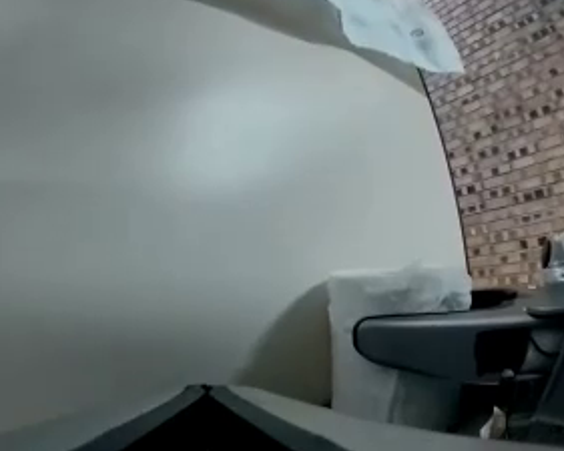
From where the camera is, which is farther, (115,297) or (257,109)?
(257,109)

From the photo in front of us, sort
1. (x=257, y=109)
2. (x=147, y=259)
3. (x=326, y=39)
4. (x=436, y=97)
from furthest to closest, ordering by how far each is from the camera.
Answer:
1. (x=436, y=97)
2. (x=326, y=39)
3. (x=257, y=109)
4. (x=147, y=259)

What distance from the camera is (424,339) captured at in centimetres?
14.5

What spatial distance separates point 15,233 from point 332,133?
0.909 ft

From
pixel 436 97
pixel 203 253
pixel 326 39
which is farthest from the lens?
pixel 436 97

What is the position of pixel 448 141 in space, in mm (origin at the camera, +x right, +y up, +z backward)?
(1207, 600, -2119)

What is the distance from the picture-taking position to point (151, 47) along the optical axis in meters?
0.203

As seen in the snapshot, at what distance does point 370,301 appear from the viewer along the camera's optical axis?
0.183m

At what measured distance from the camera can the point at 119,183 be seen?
16.7cm

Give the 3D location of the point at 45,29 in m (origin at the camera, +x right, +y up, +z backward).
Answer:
(-0.160, 0.148, -0.154)

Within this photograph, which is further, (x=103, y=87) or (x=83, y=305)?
(x=103, y=87)

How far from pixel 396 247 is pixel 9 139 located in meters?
0.343

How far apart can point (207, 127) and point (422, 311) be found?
0.187 m

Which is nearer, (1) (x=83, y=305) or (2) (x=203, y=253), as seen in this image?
(1) (x=83, y=305)

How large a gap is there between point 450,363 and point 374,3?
52.2cm

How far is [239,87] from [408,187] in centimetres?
22.9

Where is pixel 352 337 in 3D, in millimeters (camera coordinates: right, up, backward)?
(43, -65, -175)

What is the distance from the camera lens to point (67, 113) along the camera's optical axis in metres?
0.155

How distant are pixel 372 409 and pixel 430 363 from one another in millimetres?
55

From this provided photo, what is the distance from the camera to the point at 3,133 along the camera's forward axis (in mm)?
128

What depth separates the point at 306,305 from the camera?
0.230 meters

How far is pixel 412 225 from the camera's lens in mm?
346

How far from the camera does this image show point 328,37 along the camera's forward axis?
35.1 centimetres
